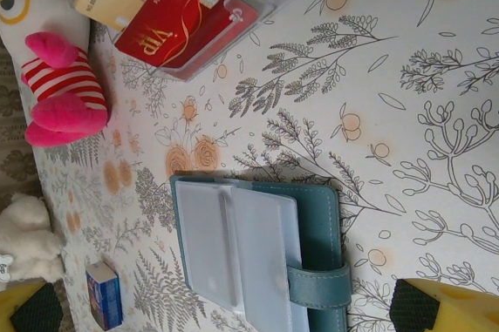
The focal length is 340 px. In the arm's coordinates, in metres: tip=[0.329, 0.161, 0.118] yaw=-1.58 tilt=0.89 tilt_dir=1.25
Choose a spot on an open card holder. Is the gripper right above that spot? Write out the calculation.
Open card holder: at (324, 228)
Where the gripper would land: (395, 210)
Offset right in the picture ≈ -0.033 m
Offset up in the picture ≈ -0.016 m
Picture right, in the arm's axes = (cos(yaw), sin(yaw)) = (cos(-1.58), sin(-1.58)) = (-0.009, -1.000)
Picture up, in the arm's axes = (-sin(yaw), cos(yaw)) = (1.000, -0.009)
Move = offset right * picture right + offset up * picture up = -0.033 * (-0.009, -1.000) + (-0.016) * (1.000, -0.009) = (-0.016, 0.033) m
Goal = tip + move = (0.329, 0.161) + (-0.016, 0.033) = (0.313, 0.194) m
Distance to move = sqrt((-0.016)^2 + 0.033^2) = 0.037 m
Lined up (within 0.02 m)? 0.037 >= 0.02, so no
